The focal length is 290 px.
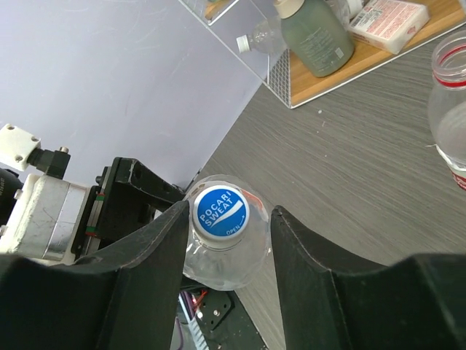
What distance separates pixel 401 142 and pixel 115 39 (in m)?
0.560

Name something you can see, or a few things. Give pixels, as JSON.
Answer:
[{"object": "uncapped clear bottle", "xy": [451, 87]}]

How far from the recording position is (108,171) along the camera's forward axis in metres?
0.217

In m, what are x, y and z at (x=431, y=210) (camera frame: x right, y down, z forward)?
(0.240, 0.043, 0.343)

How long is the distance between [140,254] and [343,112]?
18.94 inches

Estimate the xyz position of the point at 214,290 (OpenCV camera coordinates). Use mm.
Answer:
(-37, 217, 533)

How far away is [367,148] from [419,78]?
12.5 cm

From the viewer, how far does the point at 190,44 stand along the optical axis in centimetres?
64.5

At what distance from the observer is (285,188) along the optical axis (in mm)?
516

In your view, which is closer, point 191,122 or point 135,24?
point 135,24

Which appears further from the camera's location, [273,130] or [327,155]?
[273,130]

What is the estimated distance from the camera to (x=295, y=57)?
61.7 cm

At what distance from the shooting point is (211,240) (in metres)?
0.143

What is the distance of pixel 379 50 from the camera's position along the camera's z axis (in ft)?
1.547

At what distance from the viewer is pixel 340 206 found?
42.8 cm

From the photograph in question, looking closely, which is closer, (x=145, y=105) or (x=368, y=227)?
(x=368, y=227)

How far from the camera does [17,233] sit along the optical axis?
13.9cm

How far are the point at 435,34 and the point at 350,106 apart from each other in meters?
0.150
